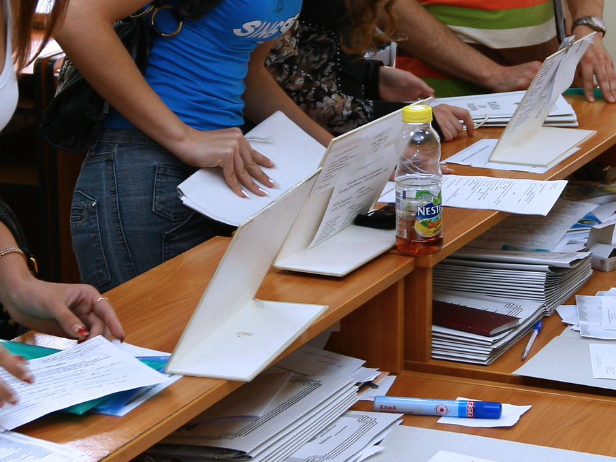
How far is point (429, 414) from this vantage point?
1783 millimetres

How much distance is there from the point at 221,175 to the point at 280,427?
507mm

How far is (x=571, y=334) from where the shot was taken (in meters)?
2.16

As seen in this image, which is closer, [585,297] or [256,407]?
[256,407]

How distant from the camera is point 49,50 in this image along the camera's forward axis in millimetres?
3967

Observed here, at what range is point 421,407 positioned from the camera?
70.4 inches

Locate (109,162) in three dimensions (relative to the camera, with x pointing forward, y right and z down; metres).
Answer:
(2.01, -0.31, -0.11)

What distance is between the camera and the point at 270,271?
1.82 m

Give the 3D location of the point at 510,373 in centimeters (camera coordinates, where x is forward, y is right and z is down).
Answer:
(198, 32, 22)

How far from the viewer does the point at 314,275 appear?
179 cm

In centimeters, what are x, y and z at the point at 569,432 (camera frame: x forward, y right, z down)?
(173, 35, 27)

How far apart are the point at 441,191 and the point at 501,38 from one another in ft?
3.92

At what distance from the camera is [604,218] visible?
8.77ft

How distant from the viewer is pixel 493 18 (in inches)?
123

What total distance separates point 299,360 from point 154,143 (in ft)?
1.40

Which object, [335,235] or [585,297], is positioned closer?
[335,235]

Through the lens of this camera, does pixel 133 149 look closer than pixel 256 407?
No

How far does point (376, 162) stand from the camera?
193 cm

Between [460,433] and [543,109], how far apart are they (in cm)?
107

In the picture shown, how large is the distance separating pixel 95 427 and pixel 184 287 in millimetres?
445

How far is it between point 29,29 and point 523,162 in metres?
1.18
